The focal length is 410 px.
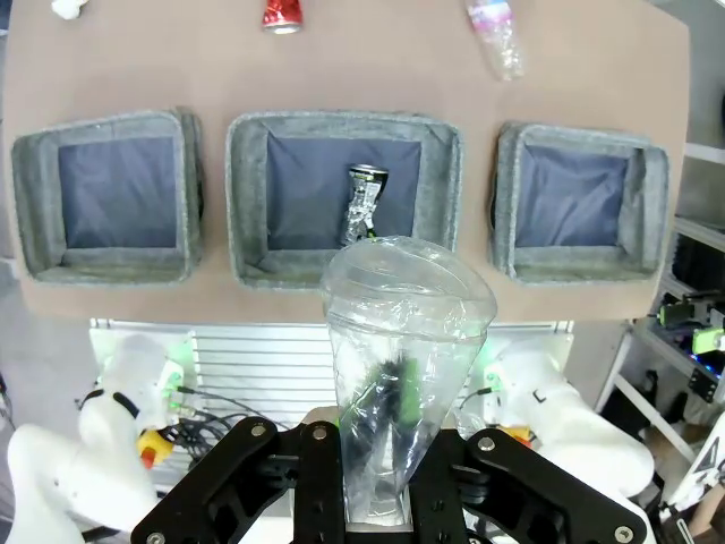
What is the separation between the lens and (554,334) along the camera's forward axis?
85.2 cm

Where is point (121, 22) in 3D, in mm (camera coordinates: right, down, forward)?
(-348, -365, 427)

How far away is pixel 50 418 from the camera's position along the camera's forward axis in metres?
1.674

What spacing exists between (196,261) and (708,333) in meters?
0.624

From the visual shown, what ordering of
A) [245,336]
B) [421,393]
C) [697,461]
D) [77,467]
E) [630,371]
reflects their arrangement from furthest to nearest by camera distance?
[630,371] → [697,461] → [245,336] → [77,467] → [421,393]

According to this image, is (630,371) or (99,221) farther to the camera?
(630,371)

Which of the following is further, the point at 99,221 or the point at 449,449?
the point at 99,221

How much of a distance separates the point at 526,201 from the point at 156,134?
1.783 feet

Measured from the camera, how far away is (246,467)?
0.096 m

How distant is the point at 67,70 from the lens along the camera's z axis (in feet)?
1.436

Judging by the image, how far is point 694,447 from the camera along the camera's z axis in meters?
1.261

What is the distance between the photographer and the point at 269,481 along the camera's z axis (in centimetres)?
10.6

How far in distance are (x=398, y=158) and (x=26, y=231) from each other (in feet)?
1.833

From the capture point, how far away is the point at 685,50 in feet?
1.671

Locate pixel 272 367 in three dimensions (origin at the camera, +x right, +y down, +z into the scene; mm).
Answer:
(-191, 182, 810)

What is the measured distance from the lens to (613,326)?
6.083ft

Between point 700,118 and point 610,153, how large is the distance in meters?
1.621

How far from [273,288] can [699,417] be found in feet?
11.203

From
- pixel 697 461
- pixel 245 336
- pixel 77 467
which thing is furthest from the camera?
pixel 697 461

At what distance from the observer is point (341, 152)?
0.535 m

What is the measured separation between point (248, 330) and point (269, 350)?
59mm

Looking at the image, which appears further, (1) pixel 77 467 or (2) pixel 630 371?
(2) pixel 630 371

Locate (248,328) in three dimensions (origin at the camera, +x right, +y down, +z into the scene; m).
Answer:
(-0.229, 0.097, 0.774)
